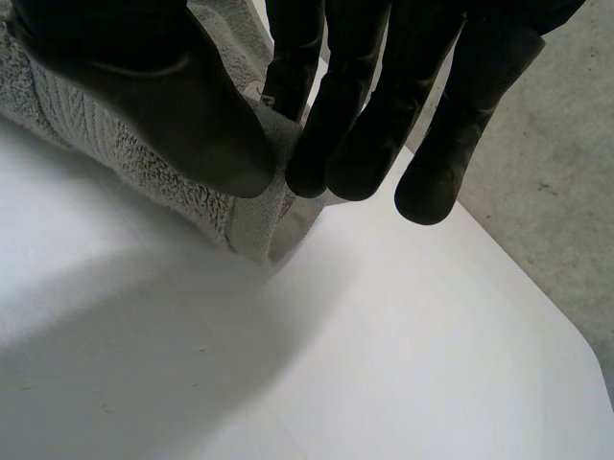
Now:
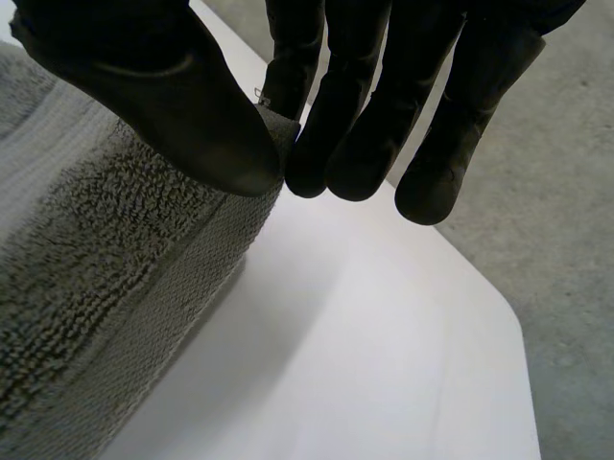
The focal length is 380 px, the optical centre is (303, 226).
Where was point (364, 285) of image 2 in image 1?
[474, 299]
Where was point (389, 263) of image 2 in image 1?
[487, 284]
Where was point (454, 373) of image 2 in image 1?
[551, 385]
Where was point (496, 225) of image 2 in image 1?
[575, 262]
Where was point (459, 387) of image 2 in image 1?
[556, 398]
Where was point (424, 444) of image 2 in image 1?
[539, 434]
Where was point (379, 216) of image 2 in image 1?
[472, 244]
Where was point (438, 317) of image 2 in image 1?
[531, 337]
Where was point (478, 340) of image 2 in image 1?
[564, 363]
